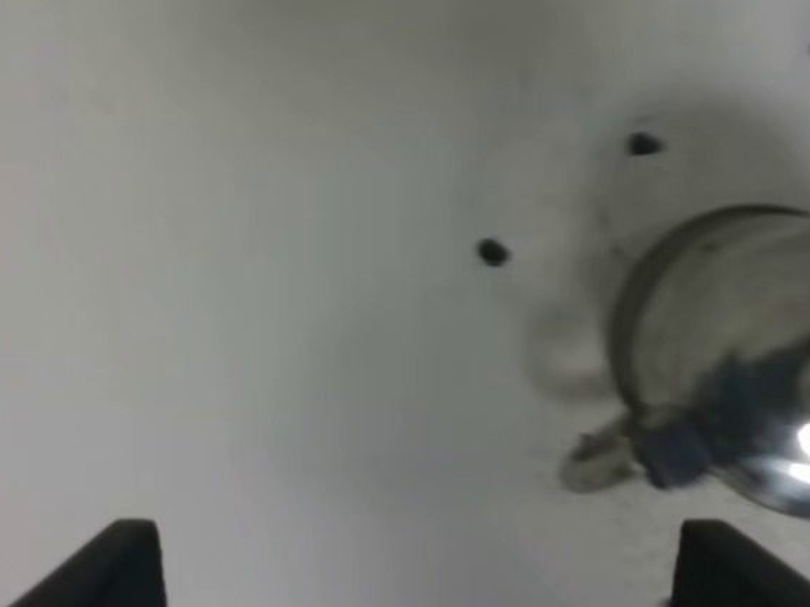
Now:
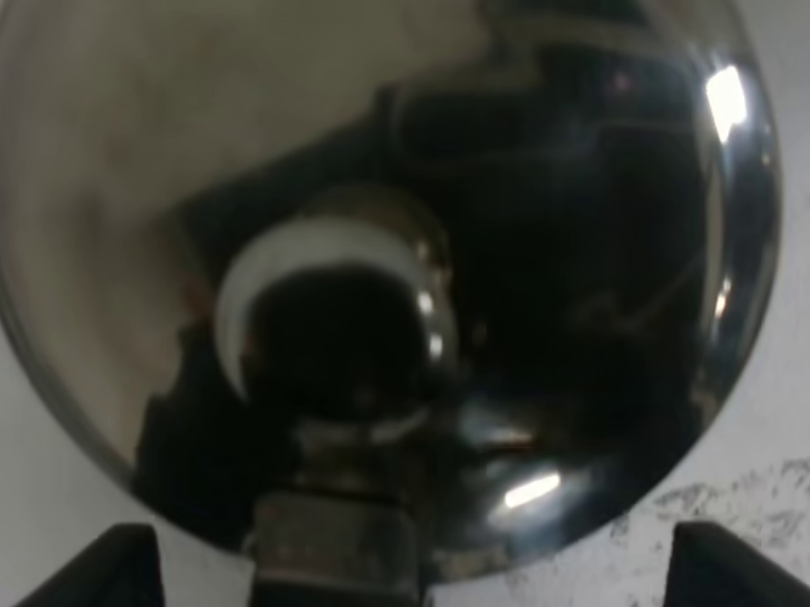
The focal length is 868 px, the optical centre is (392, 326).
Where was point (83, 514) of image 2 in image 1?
[542, 599]
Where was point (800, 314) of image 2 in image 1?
out of view
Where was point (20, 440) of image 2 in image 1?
[505, 547]
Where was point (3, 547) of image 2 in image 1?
out of view
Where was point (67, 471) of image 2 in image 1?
[534, 568]
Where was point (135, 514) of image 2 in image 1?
[578, 598]
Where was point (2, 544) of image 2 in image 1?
out of view
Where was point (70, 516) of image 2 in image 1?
[533, 600]
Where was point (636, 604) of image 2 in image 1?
out of view
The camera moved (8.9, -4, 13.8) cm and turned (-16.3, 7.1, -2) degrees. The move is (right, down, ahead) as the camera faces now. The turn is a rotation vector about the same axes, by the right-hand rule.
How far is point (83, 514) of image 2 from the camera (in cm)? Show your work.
Match in image 1: (542, 599)
Lens distortion: small
Without the rotation = (542, 599) rotated by (16.3, -7.1, 2) degrees = (423, 344)
Shift in x = 423 − 83 = 340 px
Pixels from centre = 423 − 392 = 31 px
Depth = (focal length × move right − pixels from centre × move ahead) / shift = (868 × 8.9 − 31 × 13.8) / 340 = (7725.2 − 427.8) / 340 = 7297.4 / 340 = 21.5 cm
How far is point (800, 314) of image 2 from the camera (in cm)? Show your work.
Match in image 1: out of view, so can't triangulate
Depth by eye ≈ 18.1 cm
